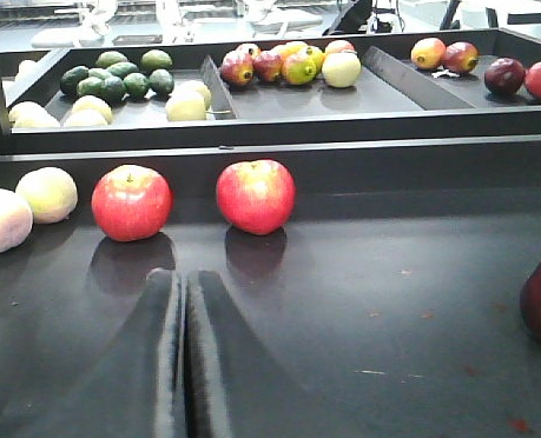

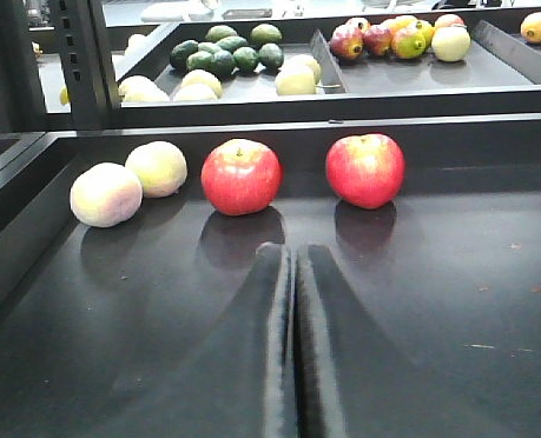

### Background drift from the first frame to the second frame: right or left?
right

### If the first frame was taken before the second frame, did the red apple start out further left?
yes

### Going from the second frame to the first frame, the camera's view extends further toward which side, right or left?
right

